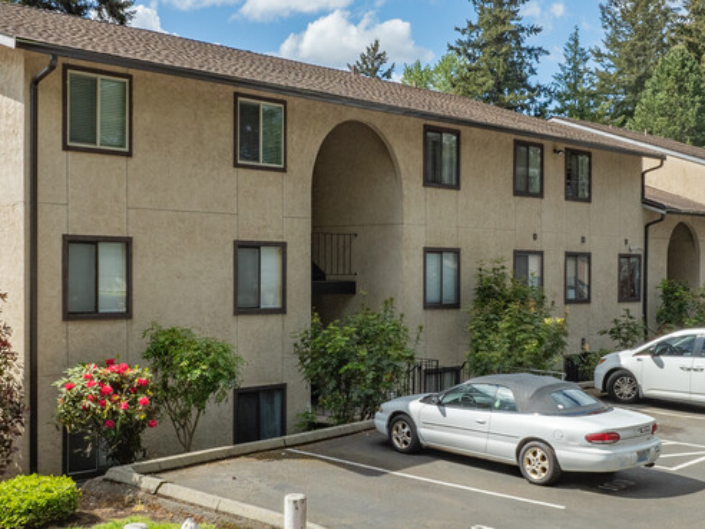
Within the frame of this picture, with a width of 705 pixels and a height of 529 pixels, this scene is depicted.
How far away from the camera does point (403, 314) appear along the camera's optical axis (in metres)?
19.9

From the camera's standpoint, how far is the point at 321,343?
17406 millimetres

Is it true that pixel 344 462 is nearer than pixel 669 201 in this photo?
Yes

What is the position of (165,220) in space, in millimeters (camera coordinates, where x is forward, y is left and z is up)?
(15714, 3256, 769)

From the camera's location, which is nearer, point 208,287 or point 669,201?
point 208,287

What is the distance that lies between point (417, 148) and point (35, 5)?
76.0ft

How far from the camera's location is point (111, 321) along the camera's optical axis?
14.9 metres

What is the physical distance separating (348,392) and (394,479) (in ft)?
13.4

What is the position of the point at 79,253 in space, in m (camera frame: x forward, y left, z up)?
(14.61, 4.43, 0.18)

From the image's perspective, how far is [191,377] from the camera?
569 inches

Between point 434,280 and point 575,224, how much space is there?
6171 mm

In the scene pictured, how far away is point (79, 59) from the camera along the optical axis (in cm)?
1402

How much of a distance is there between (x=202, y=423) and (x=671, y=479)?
7.89 metres

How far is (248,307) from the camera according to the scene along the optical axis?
17.0 metres

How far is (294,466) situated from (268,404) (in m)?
3.27

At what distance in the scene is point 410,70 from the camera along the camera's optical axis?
254ft

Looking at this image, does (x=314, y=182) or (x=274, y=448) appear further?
(x=314, y=182)

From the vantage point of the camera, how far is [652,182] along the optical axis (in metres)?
34.8

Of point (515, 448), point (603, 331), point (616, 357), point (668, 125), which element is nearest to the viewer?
point (515, 448)

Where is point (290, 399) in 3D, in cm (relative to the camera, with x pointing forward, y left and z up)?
(1778, 123, -264)

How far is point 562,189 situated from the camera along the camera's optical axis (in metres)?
24.9

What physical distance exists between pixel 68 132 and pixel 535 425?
28.2 feet

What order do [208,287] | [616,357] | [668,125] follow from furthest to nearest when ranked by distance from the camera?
1. [668,125]
2. [616,357]
3. [208,287]
